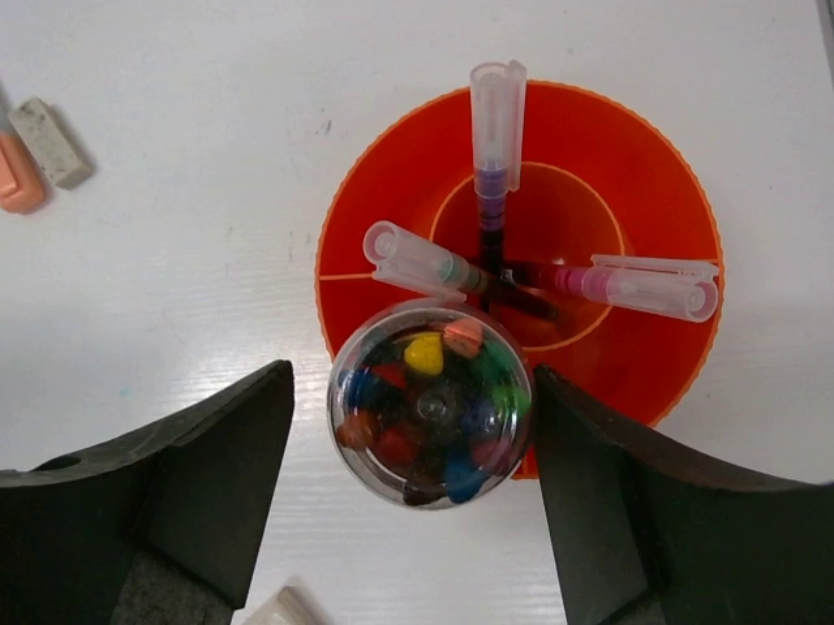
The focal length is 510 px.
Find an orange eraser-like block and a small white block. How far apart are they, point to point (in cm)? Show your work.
Orange eraser-like block: at (21, 189), depth ~ 28.6 cm
Small white block: at (61, 162), depth ~ 29.1 cm
Gap in the image plane ~ 2.6 cm
Depth gap = 29.1 - 28.6 = 0.5 cm
Straight-line distance = sqrt(gap in the image plane**2 + depth gap**2) = sqrt(2.6**2 + 0.5**2) = 2.6 cm
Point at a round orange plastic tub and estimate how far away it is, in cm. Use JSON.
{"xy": [623, 188], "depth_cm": 22.7}
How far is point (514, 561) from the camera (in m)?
0.26
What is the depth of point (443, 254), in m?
0.15
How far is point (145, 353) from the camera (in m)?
0.28
